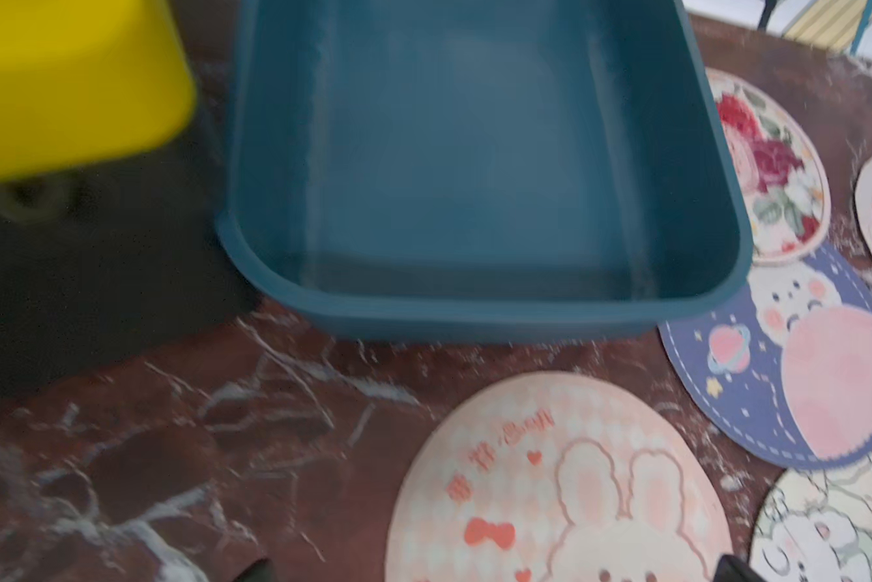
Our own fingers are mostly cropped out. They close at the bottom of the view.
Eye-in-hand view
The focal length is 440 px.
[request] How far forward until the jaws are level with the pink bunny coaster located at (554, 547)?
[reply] about 8.6 centimetres
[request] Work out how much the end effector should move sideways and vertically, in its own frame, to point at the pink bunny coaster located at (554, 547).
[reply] 3.0 centimetres right; 10.2 centimetres down
